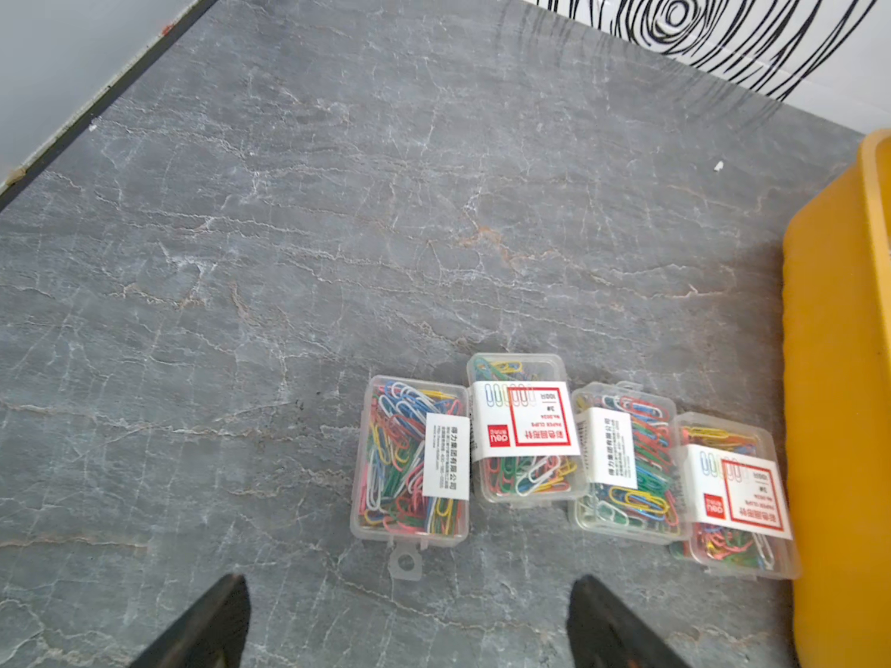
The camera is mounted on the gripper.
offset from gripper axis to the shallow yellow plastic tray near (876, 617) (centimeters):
18 right and 6 down
